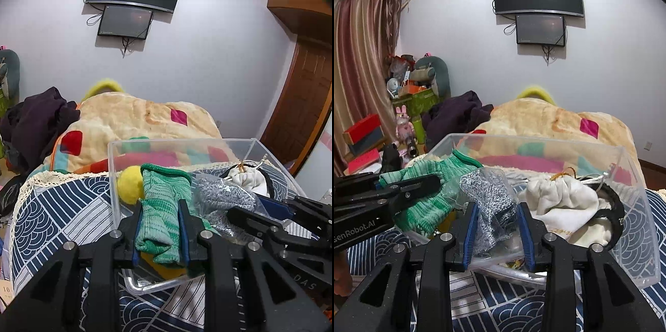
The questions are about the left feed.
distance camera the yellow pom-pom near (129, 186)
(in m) About 0.178 m.
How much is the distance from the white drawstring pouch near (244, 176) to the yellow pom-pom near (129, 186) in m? About 0.137 m.
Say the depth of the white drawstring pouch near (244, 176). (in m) About 0.171 m.
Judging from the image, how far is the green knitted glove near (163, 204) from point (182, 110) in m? About 0.676 m.
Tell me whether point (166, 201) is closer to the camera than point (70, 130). Yep.
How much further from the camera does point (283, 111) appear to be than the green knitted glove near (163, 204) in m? About 1.506 m.
